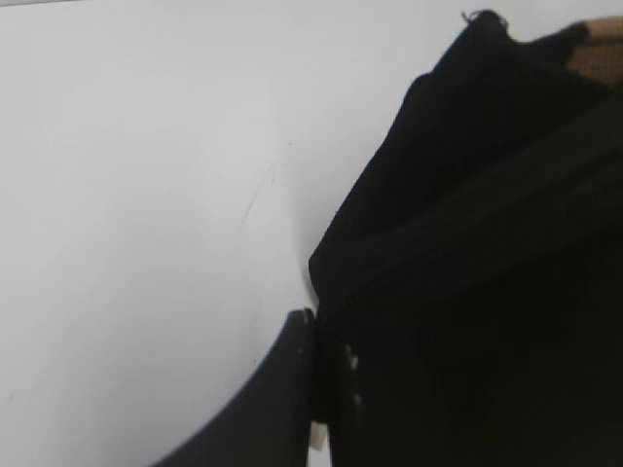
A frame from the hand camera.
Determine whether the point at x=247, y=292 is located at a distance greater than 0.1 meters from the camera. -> Yep
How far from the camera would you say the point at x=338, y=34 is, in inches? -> 16.1 inches
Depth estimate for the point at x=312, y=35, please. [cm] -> 40.7 centimeters
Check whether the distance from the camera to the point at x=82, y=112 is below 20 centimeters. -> Nope
